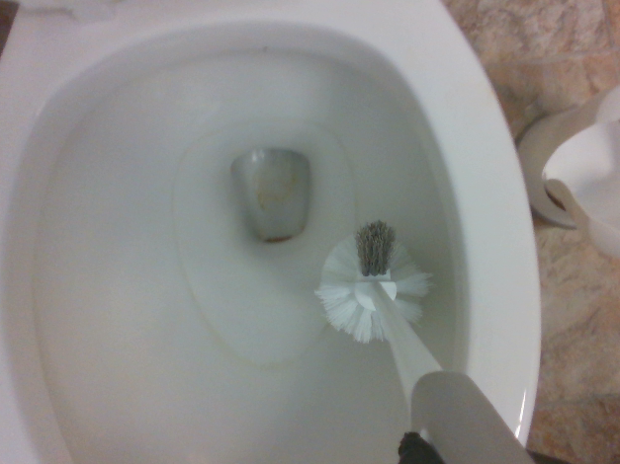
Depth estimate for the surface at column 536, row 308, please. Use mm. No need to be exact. 336 millimetres
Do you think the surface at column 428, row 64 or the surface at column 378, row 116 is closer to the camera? the surface at column 428, row 64
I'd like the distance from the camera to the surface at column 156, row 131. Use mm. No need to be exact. 487 millimetres
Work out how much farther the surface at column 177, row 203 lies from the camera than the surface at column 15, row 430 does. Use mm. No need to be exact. 181 millimetres
